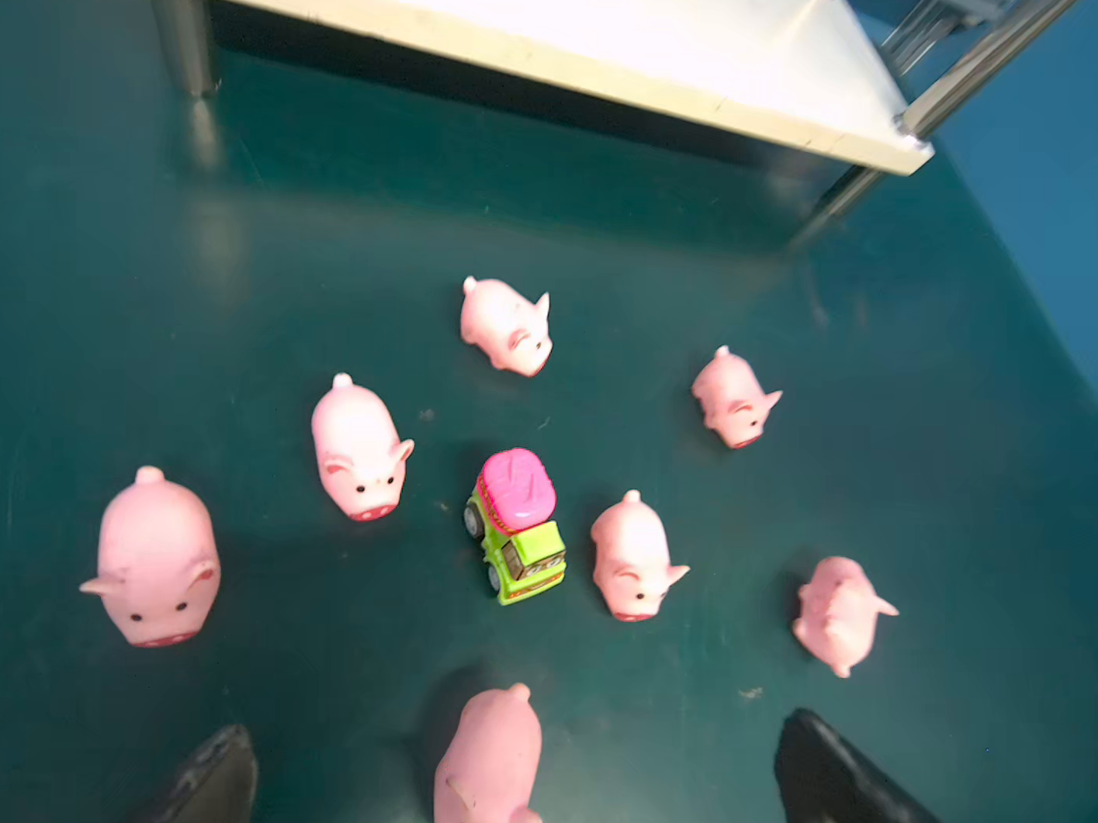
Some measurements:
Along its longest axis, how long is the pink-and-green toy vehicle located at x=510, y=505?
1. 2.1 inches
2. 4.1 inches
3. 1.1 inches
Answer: 1
